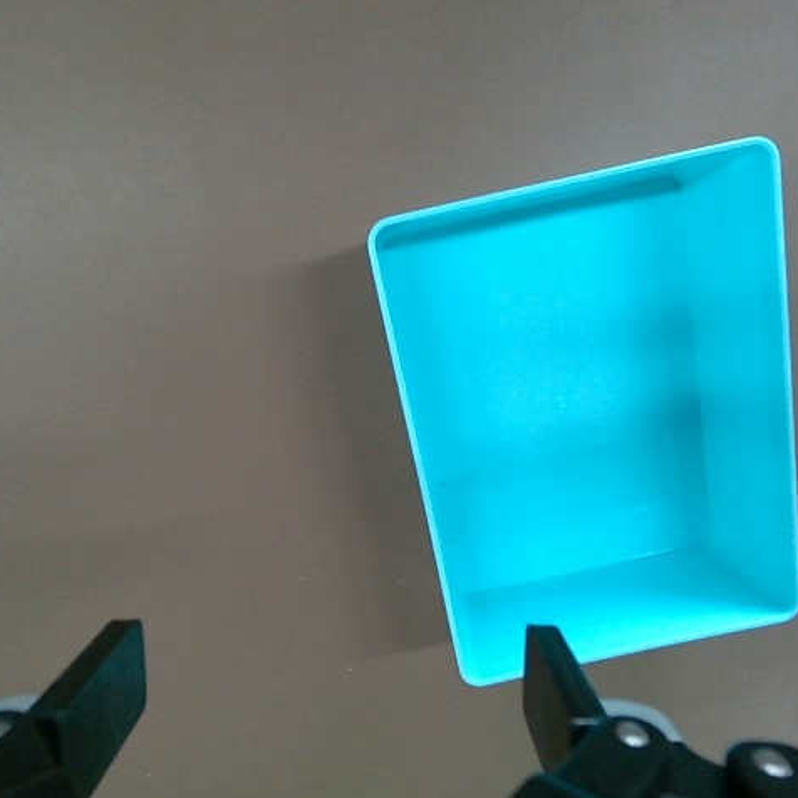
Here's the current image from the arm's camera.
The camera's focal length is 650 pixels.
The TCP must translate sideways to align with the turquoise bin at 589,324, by 16.9 centimeters right.
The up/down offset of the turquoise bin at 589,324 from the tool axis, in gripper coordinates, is 8.1 centimeters up.
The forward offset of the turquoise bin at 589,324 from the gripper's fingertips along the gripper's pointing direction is 33.4 centimeters.
